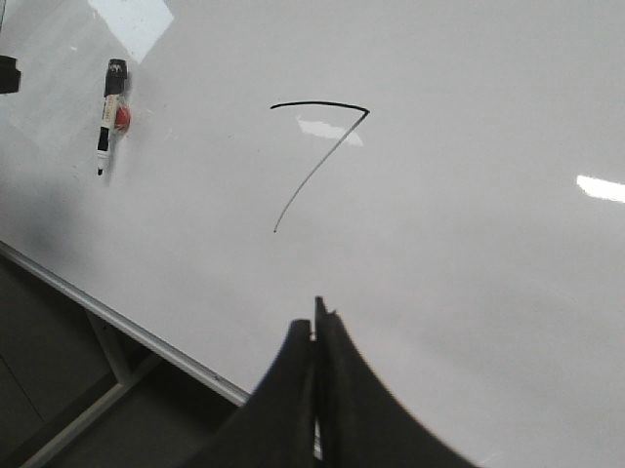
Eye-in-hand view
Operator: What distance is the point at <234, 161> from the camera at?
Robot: around 514 millimeters
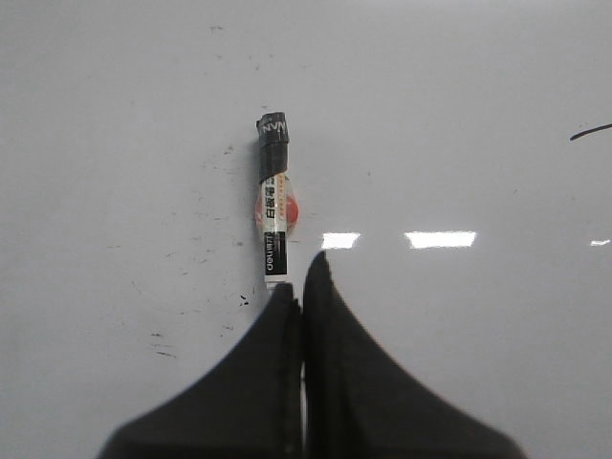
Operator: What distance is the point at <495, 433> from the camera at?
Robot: around 61 millimeters
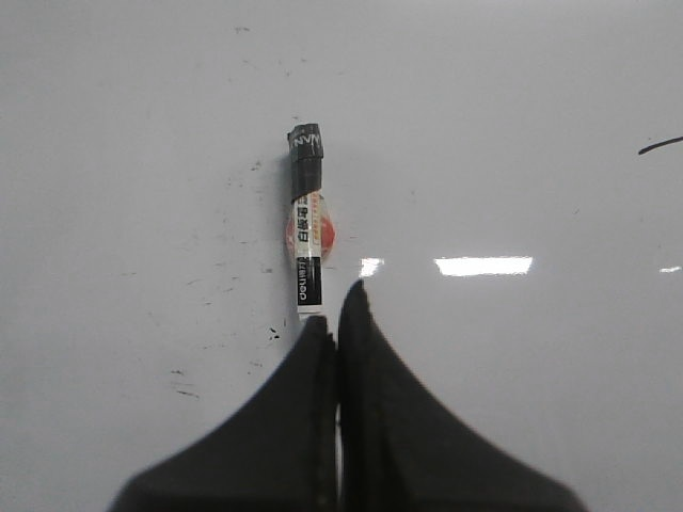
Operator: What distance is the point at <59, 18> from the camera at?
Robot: around 350 millimeters
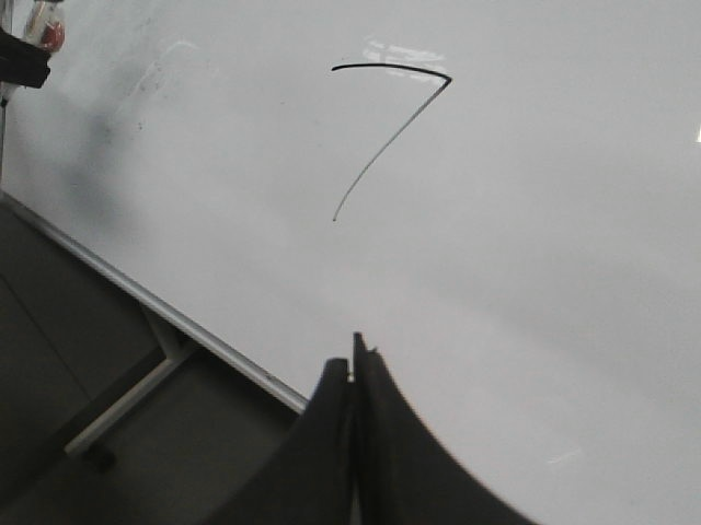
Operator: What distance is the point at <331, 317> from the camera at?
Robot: around 483 millimeters
